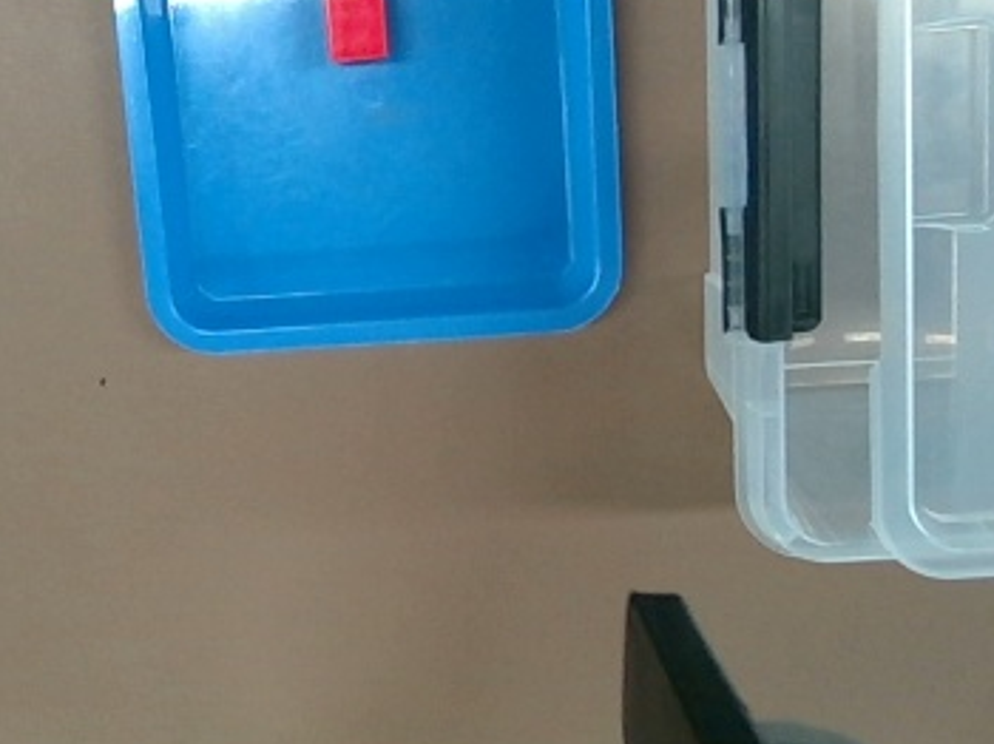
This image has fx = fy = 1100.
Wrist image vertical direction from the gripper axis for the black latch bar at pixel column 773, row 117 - up
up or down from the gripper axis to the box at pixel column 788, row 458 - down
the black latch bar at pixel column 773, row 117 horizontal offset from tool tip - 17.3 centimetres right
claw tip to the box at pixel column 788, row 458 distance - 38.7 centimetres
